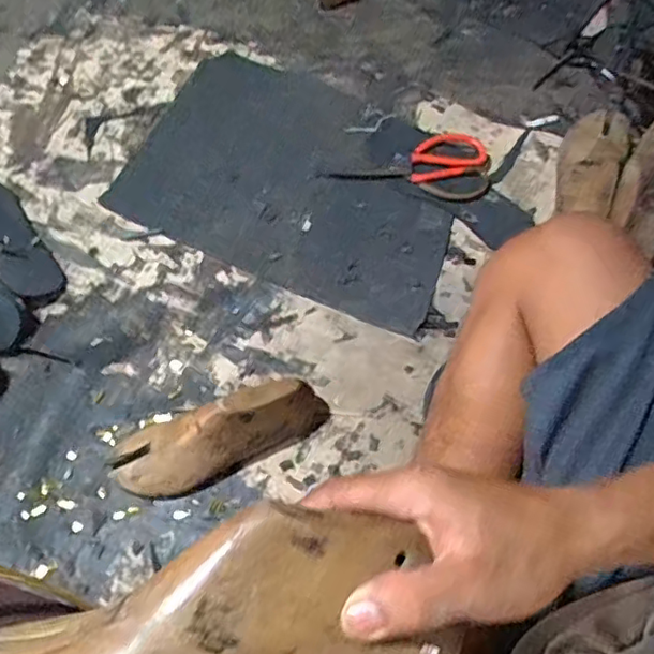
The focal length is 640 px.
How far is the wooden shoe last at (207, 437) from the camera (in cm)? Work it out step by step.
Edges: (116, 482), (320, 397)
Real size ≈ 23.1 cm
Apparent size = √((320 − 116)² + (482 − 397)²) = 221 px
Distance = focal length × real size ÷ apparent size = 640 × 23.1 ÷ 221 = 66.9 cm
